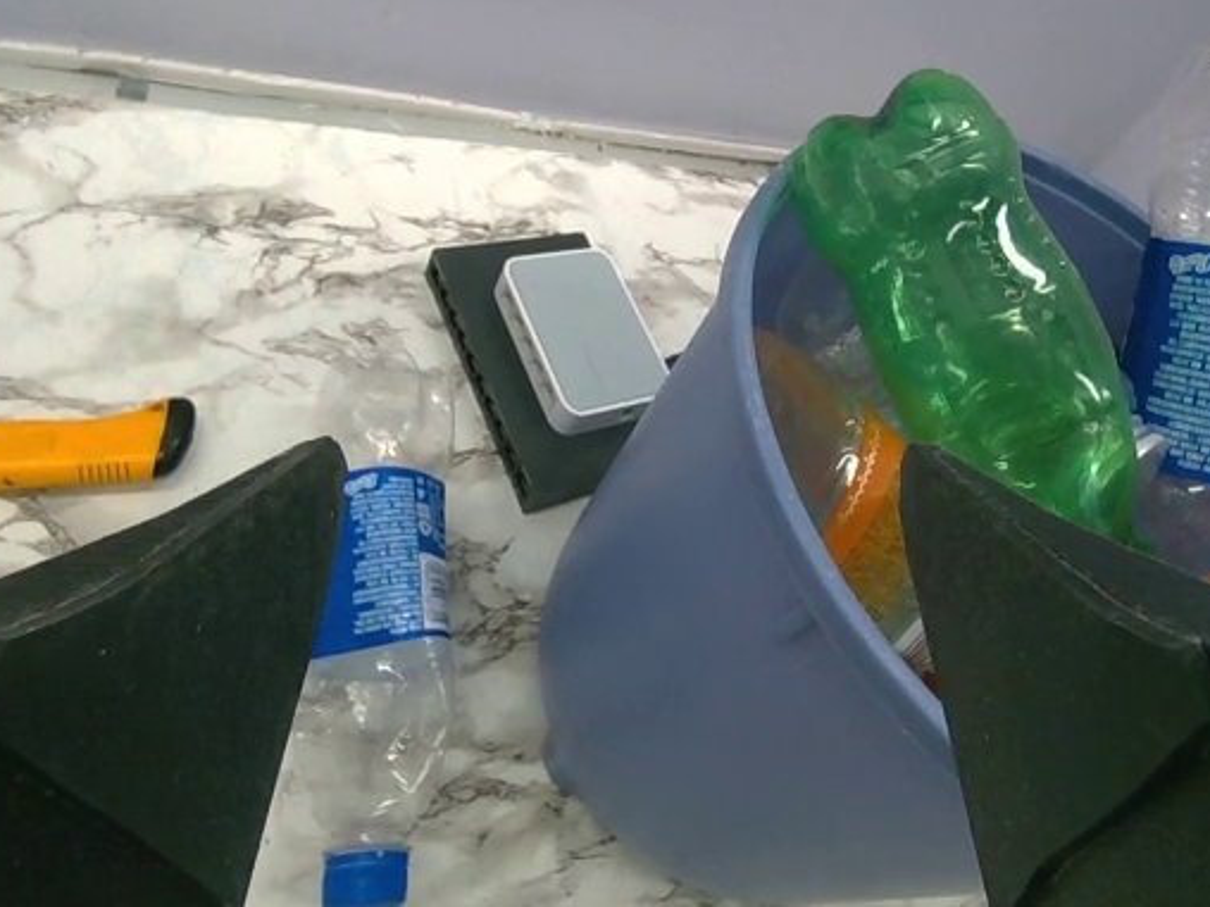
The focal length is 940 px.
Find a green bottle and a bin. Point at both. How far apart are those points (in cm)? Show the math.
Green bottle: at (984, 336), depth ≈ 23.9 cm
Bin: at (741, 727), depth ≈ 26.2 cm
Difference in the image plane ≈ 12.5 cm
Depth difference = 26.2 - 23.9 = 2.3 cm
Total distance = √(difference in the image plane² + depth difference²) = √(12.5² + 2.3²) = 12.7 cm
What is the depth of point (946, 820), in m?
0.225
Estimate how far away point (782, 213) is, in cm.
27.0
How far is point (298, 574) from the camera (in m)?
0.131
